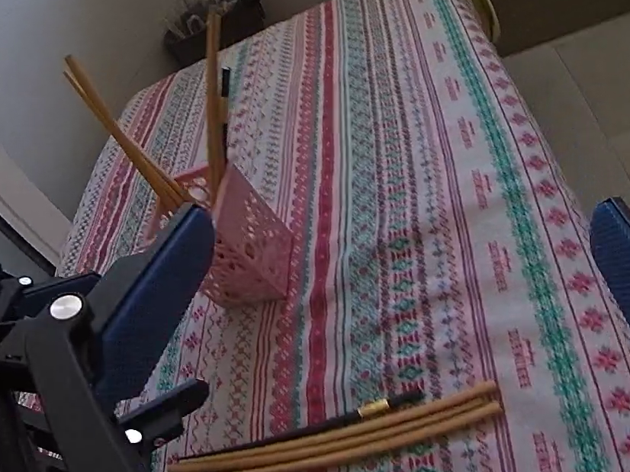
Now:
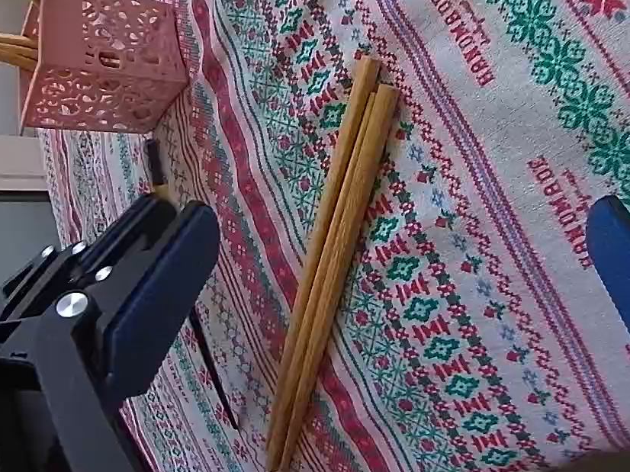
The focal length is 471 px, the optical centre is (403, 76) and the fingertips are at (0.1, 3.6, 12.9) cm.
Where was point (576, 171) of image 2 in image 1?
[559, 443]
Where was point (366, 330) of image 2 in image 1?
out of view
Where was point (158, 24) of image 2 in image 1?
[273, 240]
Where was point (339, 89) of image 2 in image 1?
[424, 360]
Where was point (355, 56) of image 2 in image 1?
[444, 345]
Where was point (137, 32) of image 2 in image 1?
[263, 239]
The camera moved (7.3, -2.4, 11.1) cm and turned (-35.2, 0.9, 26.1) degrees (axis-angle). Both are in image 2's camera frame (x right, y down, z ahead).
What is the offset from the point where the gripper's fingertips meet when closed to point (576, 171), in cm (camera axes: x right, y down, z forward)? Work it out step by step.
Match in image 1: (559, 443)
Lens distortion: too large to triangulate
Estimated depth ≈ 14.0 cm
Right of the camera ≈ 5.5 cm
Down from the camera ≈ 3.0 cm
Offset = (right, down, depth) − fingertips = (5.5, 3.0, 14.0) − (0.1, 3.6, 12.9) = (5.4, -0.6, 1.1) cm
Would closing now pinch that exact spot? no
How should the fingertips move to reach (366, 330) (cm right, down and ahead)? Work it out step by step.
Match in image 1: out of view, so can't triangulate
Estimated depth ≈ 17.8 cm
Right of the camera ≈ -1.6 cm
Down from the camera ≈ 10.7 cm
Offset = (right, down, depth) − fingertips = (-1.6, 10.7, 17.8) − (0.1, 3.6, 12.9) = (-1.7, 7.1, 4.9) cm
Would closing now pinch that exact spot? no
